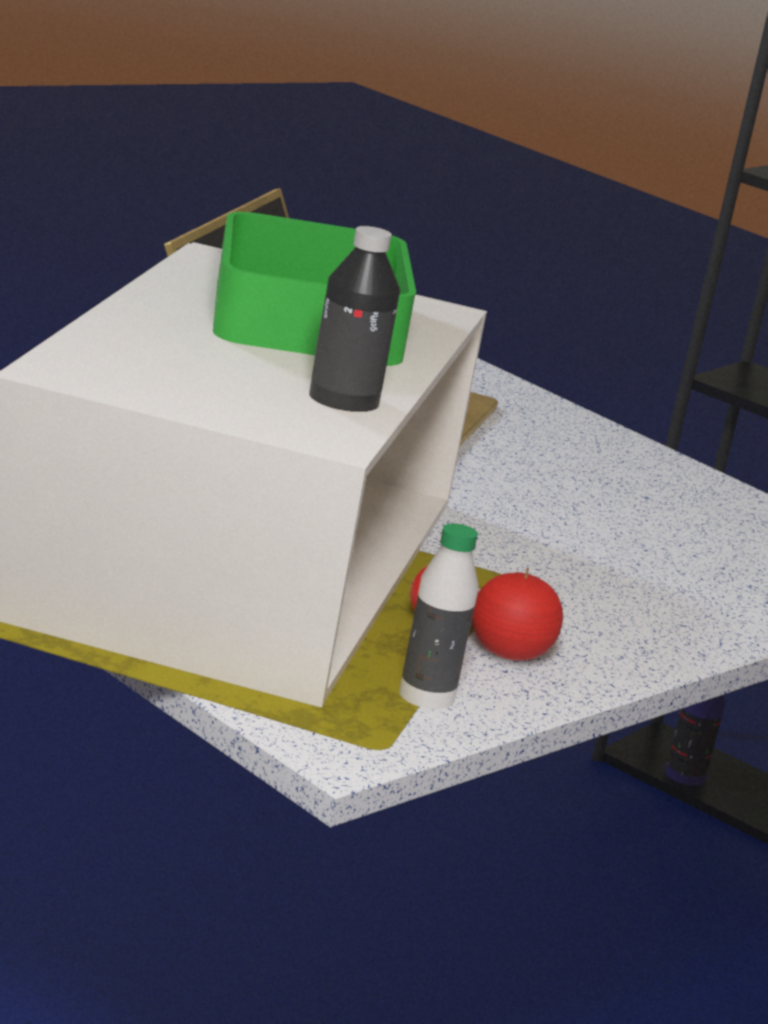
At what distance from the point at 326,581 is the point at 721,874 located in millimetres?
1531

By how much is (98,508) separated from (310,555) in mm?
183

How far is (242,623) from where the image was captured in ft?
5.933

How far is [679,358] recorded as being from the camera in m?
5.532

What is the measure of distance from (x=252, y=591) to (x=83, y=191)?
4.401 meters

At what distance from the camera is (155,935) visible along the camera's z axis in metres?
2.746

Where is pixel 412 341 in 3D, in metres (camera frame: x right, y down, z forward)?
(0.027, -0.162, 2.078)

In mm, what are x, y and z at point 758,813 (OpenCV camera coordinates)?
(565, 455, 3295)

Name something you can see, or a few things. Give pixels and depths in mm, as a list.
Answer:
- bottle (442, 621): 1820 mm

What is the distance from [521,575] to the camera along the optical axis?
1958 millimetres

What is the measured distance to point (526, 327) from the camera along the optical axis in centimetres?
555.1

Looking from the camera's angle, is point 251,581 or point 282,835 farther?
point 282,835

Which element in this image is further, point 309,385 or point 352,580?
point 352,580

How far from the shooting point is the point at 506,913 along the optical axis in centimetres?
293.8

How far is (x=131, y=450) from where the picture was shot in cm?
178.0

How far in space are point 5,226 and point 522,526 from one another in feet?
11.679

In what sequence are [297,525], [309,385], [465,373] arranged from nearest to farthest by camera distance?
[297,525]
[309,385]
[465,373]

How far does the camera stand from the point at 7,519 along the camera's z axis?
182.7 cm
